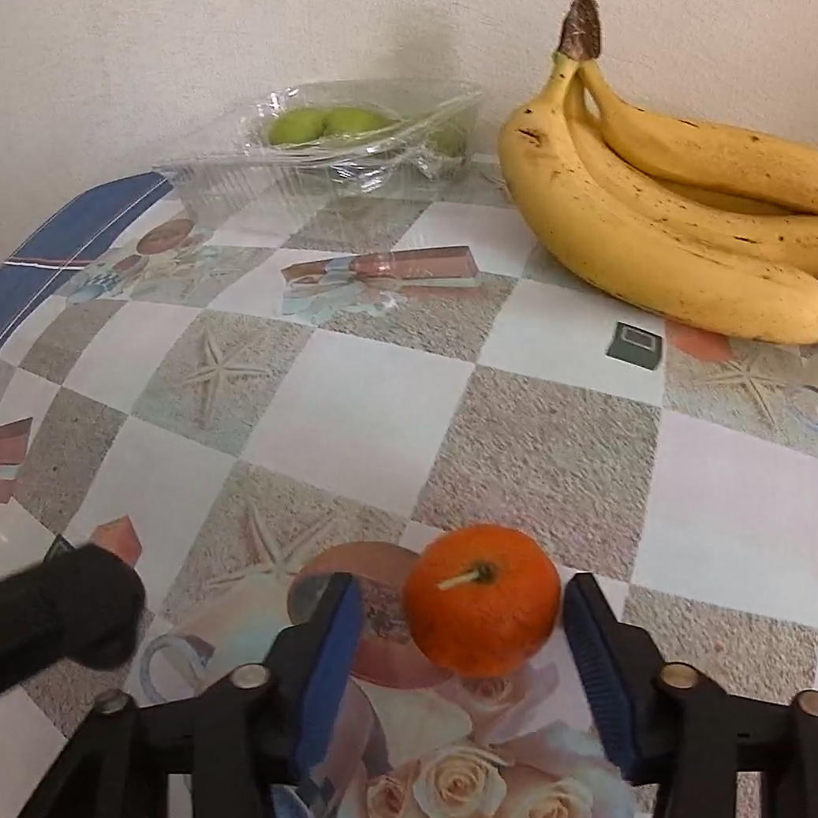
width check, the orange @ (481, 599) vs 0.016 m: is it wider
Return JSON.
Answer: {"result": true}
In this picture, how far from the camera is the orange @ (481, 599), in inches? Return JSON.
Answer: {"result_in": 3.9}
